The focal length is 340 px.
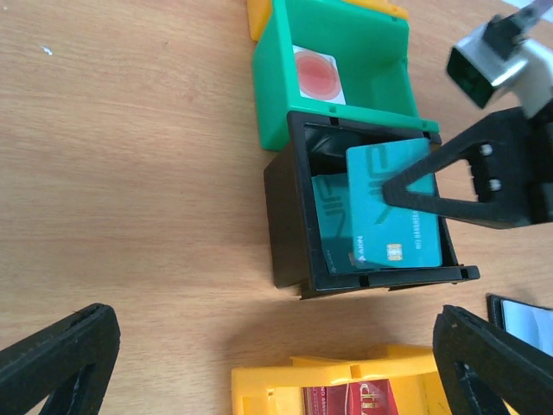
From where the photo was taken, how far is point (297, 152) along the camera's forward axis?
22.1 centimetres

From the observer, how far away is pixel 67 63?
0.260 m

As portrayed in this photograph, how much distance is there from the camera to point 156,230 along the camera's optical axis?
0.805 ft

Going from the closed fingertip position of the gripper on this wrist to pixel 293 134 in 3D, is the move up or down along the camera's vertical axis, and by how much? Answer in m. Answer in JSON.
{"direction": "up", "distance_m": 0.081}

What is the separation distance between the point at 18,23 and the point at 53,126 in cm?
8.9

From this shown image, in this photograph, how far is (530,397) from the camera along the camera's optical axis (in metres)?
0.060

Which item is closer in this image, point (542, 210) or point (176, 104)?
point (542, 210)

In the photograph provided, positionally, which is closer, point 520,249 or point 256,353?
point 256,353

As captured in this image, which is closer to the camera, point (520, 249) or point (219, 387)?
point (219, 387)

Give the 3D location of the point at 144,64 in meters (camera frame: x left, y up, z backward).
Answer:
(0.109, 0.119, -0.284)

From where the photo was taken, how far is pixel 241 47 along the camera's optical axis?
331 mm

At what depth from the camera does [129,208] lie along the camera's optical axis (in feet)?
0.797

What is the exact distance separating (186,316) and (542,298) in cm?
40.0

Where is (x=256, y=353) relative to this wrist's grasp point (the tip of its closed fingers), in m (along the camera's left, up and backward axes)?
(0.013, -0.074, -0.150)

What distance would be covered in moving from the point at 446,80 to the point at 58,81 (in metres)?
0.448

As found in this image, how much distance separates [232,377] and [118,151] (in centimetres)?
17.9

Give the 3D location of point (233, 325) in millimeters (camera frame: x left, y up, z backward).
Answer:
(29, -88, -245)

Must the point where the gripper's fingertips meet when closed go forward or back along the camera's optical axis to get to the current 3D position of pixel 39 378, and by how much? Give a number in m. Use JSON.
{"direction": "back", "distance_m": 0.030}

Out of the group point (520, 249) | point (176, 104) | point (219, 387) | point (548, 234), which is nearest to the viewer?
point (219, 387)

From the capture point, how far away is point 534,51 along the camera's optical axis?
0.641ft

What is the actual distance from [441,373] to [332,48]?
30.8 centimetres

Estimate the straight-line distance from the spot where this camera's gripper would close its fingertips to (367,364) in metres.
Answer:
0.123

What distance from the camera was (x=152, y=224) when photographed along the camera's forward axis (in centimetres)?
24.6

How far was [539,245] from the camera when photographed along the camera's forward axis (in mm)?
415

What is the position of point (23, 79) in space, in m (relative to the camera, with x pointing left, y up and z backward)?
(0.181, 0.091, -0.243)

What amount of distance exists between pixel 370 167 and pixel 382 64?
179 mm

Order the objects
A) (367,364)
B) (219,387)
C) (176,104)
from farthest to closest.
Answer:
(176,104), (219,387), (367,364)
